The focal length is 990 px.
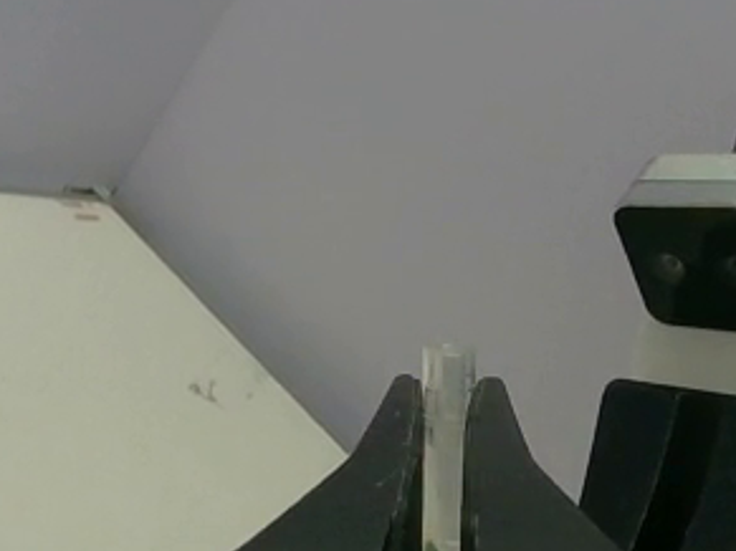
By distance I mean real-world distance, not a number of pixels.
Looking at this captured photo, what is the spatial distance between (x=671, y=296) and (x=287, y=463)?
0.566 meters

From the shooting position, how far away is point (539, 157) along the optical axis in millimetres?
815

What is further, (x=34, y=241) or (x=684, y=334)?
(x=34, y=241)

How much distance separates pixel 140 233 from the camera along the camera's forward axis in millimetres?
1026

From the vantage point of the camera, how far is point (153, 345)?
0.814 meters

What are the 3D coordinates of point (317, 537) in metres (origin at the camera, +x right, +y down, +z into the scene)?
(-0.004, 0.024, 0.090)

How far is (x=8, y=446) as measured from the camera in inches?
24.57

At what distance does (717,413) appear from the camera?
0.224m

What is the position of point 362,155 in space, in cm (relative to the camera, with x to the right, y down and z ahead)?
(-0.2, -10.8, 90.1)

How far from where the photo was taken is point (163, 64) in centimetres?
97.2

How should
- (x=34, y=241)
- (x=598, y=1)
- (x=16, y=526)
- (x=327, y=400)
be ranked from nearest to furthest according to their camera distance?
(x=16, y=526)
(x=598, y=1)
(x=34, y=241)
(x=327, y=400)

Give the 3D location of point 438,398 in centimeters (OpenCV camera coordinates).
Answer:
(1.0, 1.7, 13.8)

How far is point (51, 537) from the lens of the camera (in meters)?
0.578

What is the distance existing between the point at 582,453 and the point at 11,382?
1.402 feet

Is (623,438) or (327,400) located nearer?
(623,438)

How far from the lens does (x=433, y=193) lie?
863mm

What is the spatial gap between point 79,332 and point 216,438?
130 millimetres

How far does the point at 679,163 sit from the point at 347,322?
0.673m

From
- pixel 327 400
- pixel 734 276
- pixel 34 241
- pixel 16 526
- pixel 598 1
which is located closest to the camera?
pixel 734 276

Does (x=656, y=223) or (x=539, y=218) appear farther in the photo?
(x=539, y=218)

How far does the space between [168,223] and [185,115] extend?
0.109m

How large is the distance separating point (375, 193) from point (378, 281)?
0.079 metres

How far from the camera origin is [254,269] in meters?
0.957
